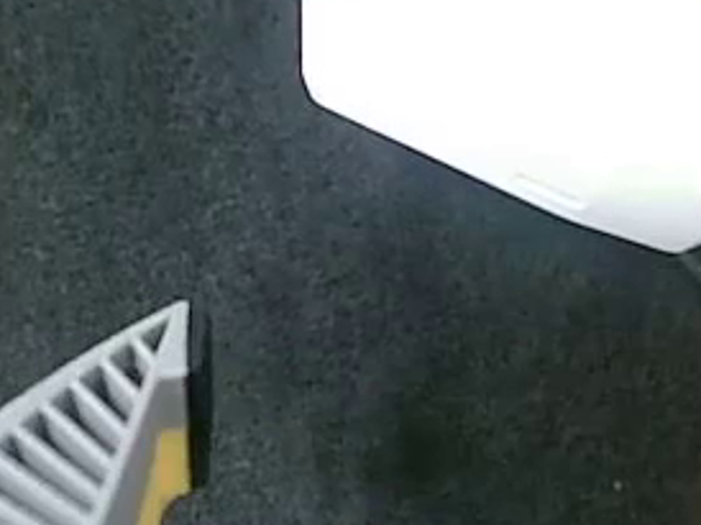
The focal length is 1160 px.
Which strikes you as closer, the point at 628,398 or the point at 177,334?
the point at 177,334

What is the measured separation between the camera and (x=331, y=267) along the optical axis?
15.2 cm

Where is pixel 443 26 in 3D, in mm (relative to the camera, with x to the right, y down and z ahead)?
(10, -24, 119)

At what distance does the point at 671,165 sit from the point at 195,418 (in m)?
0.054

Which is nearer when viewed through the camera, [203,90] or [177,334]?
[177,334]

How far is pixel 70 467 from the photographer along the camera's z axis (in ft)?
0.339

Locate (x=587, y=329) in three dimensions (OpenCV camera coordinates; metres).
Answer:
(0.028, 0.008, 0.144)

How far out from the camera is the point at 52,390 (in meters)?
0.111

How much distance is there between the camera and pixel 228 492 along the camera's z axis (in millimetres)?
154

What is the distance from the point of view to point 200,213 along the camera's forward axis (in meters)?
0.156

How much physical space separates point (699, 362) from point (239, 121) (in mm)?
65

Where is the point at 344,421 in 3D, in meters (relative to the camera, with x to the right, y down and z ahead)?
(-0.001, 0.020, 0.151)

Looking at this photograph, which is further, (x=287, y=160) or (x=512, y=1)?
(x=287, y=160)

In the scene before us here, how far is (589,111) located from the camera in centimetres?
11.7

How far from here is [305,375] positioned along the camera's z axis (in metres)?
0.152

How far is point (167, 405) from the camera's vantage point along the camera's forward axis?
0.114m

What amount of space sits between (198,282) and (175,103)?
25 millimetres

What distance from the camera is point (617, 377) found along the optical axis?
5.64 inches

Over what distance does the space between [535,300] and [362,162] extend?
0.028 m
